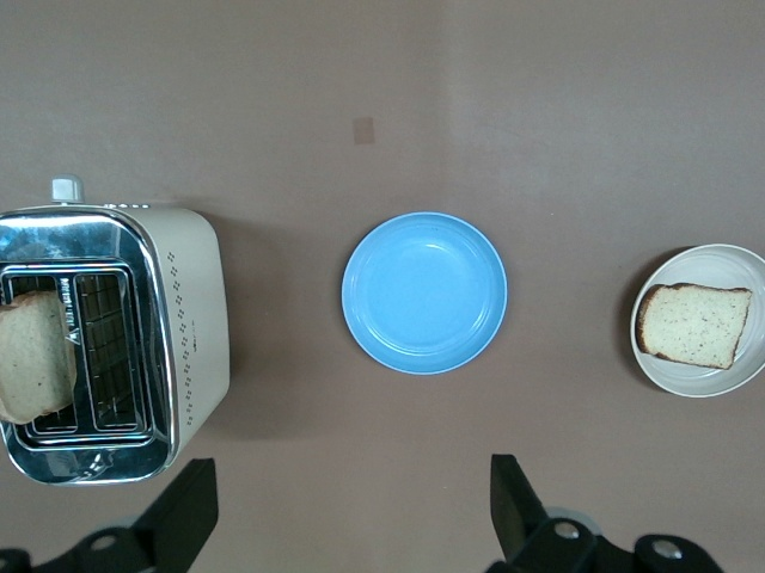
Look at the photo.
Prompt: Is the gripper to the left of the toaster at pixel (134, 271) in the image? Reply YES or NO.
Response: NO.

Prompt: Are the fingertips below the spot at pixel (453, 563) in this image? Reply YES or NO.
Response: NO.

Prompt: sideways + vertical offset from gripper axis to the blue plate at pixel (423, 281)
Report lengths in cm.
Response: Right: 5.5 cm, up: 4.0 cm.

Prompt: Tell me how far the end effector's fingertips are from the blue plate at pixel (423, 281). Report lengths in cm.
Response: ~41.5 cm.

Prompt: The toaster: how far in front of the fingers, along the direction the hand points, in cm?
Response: ~22.2 cm.

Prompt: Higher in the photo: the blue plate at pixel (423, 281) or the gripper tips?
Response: The blue plate at pixel (423, 281).

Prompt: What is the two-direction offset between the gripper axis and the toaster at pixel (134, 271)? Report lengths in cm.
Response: Left: 19.8 cm, up: 6.0 cm.

